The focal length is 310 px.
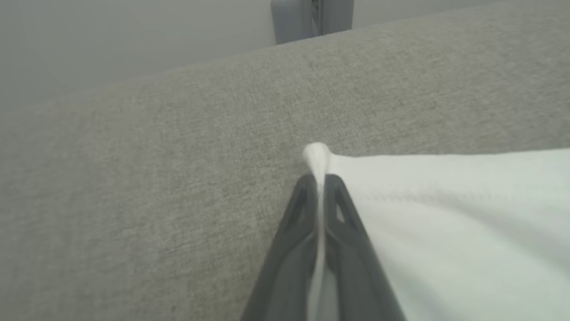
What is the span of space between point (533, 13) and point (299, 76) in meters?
0.143

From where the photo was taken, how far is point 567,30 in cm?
13.7

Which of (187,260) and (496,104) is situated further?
(496,104)

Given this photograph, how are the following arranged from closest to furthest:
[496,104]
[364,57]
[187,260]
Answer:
[187,260]
[496,104]
[364,57]

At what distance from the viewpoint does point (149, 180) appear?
102mm

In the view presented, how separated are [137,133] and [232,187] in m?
0.044

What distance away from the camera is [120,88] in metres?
0.134

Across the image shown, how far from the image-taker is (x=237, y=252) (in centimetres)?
8.6

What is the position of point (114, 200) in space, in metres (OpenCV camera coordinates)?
(-0.052, 0.012, 0.099)

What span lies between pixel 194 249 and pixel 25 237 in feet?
0.166

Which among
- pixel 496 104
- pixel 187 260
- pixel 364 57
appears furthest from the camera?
pixel 364 57

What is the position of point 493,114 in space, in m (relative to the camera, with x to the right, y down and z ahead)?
(0.079, -0.017, 0.105)

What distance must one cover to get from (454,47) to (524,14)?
0.063 m

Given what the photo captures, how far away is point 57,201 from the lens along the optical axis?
0.101m

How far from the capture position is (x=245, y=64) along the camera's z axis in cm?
13.5

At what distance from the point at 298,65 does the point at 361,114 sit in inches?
1.54

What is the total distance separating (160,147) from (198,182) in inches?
0.86

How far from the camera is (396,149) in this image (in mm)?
102

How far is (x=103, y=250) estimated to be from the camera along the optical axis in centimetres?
9.0

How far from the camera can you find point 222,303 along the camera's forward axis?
0.078 meters

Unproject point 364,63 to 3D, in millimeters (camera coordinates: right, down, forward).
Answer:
(35, -42, 129)

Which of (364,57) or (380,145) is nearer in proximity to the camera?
(380,145)

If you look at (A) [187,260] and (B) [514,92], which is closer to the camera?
(A) [187,260]
